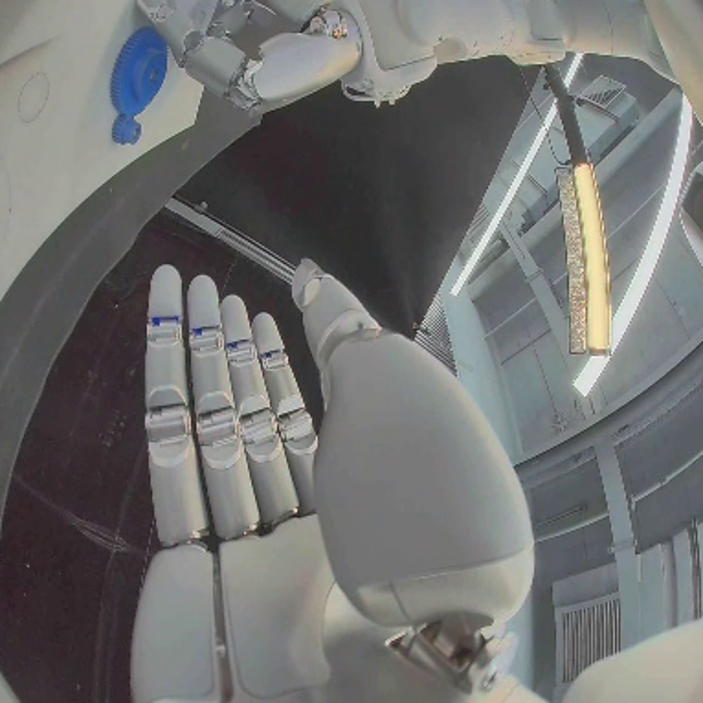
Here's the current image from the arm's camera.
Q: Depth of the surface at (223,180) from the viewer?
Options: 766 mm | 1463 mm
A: 766 mm
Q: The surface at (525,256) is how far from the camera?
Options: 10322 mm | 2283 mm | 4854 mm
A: 2283 mm
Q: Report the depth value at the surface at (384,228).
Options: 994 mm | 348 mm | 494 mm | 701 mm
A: 994 mm
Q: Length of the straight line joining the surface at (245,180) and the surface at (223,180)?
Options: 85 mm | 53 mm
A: 85 mm
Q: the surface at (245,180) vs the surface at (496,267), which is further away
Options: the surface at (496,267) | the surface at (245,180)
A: the surface at (496,267)
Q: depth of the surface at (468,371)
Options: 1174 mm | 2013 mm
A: 2013 mm
